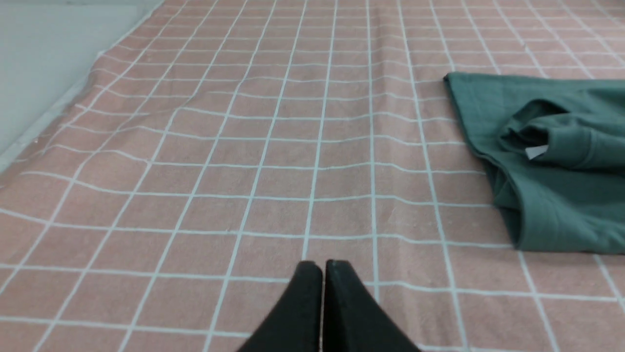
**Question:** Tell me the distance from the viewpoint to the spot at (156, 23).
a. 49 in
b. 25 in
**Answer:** b.

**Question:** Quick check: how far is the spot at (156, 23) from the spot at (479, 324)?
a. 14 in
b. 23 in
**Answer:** b.

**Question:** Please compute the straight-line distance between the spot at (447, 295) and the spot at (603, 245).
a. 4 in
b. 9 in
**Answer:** a.

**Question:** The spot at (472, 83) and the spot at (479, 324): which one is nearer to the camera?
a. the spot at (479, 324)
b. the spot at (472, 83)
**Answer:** a.

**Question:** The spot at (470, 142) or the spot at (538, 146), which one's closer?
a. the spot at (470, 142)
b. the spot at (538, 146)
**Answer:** b.

